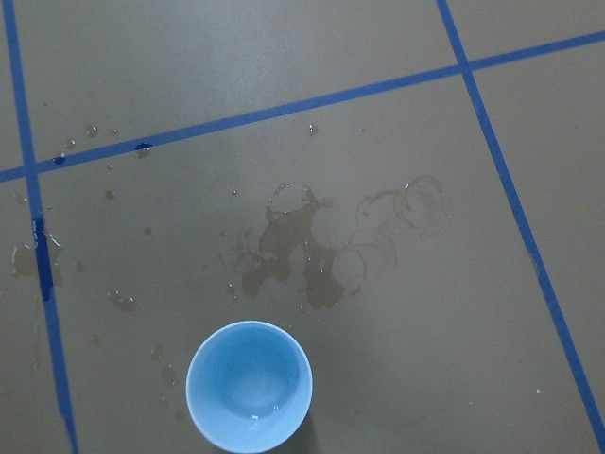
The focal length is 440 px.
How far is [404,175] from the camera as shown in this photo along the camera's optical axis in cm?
38.6

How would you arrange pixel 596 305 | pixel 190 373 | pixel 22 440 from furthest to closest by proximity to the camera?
pixel 596 305 → pixel 22 440 → pixel 190 373

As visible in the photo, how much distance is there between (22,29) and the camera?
396 millimetres

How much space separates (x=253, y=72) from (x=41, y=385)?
314mm

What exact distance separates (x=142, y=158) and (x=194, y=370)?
195 mm

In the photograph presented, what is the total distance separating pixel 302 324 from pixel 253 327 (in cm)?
7.7

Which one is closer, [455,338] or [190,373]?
[190,373]

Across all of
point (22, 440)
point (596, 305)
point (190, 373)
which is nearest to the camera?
point (190, 373)

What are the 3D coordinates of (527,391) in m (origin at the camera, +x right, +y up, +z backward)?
(0.183, -0.135, -0.354)

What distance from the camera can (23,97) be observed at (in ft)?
1.259

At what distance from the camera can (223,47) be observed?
40.2cm

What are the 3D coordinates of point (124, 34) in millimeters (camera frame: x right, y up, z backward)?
(-164, 176, -400)

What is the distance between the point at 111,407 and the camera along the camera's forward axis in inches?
13.26

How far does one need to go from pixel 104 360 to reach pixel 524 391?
0.338 metres

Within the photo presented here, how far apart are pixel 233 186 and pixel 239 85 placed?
9.6cm

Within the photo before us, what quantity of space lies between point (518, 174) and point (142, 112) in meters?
0.341

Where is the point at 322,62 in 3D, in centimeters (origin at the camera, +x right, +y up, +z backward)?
(1.9, 15.1, -40.4)

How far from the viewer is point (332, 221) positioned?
1.230ft

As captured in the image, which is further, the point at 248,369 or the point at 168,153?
the point at 168,153

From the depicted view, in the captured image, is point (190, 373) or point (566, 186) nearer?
point (190, 373)

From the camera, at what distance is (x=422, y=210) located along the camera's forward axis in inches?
14.99

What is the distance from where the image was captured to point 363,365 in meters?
0.352

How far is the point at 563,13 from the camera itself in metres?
0.427
